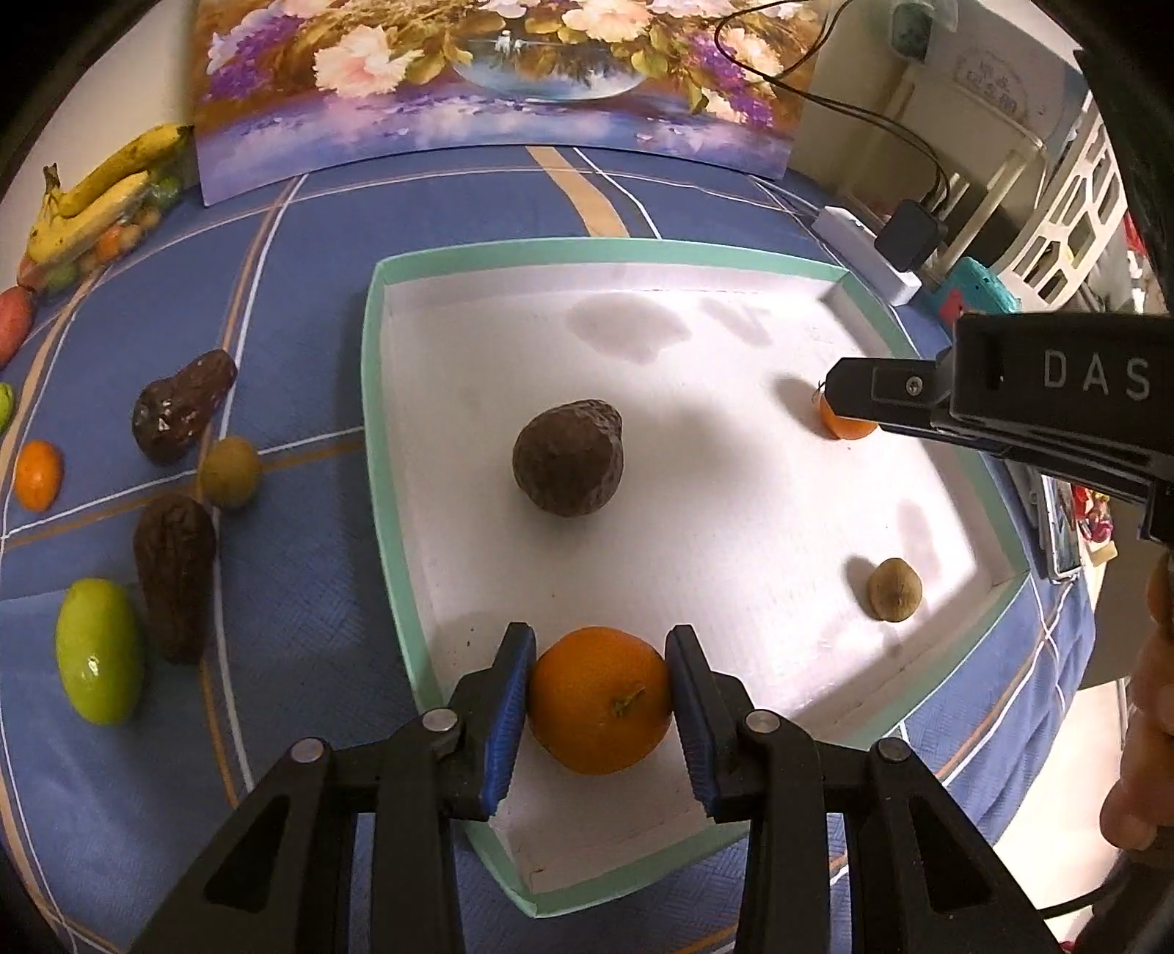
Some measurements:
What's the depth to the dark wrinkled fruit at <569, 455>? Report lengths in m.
Roughly 0.128 m
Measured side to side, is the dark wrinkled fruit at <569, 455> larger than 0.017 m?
Yep
